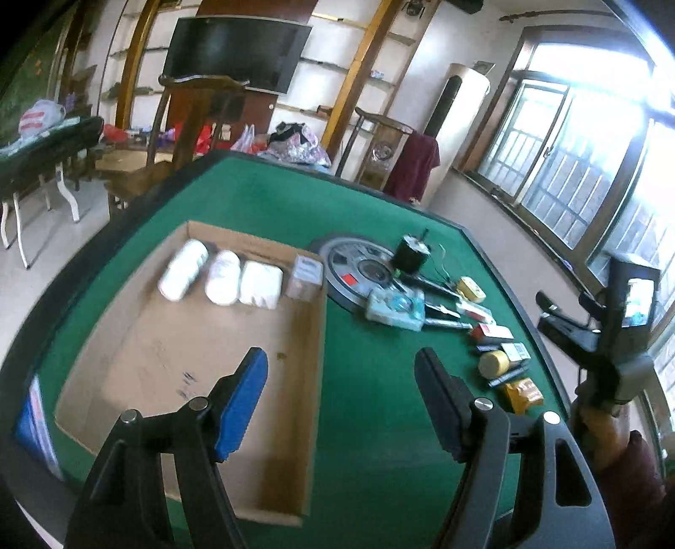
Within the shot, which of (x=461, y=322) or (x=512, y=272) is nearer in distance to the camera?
(x=461, y=322)

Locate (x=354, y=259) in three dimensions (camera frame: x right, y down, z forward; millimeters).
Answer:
(27, -45, 425)

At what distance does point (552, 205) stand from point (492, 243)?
507 millimetres

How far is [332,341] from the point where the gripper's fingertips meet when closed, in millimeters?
161

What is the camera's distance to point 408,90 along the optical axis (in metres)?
1.593

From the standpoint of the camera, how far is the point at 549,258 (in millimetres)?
1008

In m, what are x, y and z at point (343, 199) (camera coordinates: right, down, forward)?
(0.012, -0.216, 0.613)

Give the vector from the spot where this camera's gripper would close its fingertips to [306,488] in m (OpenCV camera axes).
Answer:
(-0.021, 0.099, 0.003)

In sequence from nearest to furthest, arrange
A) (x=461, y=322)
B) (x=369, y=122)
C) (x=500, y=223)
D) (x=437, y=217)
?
(x=461, y=322)
(x=437, y=217)
(x=500, y=223)
(x=369, y=122)

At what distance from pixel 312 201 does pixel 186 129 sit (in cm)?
64.9

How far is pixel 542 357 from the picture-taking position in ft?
1.344

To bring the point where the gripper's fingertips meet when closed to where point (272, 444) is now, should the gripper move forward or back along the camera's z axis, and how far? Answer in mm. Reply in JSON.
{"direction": "forward", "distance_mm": 48}

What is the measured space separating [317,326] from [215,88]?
950 mm

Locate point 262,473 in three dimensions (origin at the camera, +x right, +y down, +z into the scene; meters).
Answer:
(-0.059, 0.145, 0.157)

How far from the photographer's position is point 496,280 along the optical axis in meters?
0.607

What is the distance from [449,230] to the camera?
757mm

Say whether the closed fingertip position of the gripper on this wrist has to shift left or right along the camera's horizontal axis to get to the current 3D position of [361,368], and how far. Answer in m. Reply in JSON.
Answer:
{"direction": "right", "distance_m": 0.026}

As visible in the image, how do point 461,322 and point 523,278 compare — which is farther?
point 523,278

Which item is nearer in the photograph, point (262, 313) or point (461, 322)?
point (262, 313)

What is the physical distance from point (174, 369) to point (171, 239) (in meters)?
0.163

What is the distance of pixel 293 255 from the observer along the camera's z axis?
32.7 cm

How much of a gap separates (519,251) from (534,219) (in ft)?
0.802

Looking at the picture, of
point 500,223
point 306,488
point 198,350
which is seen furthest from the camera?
point 500,223

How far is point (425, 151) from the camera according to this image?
3.724 ft

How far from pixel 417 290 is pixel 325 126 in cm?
198.7

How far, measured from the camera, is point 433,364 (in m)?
0.089

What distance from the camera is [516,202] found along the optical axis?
1323mm
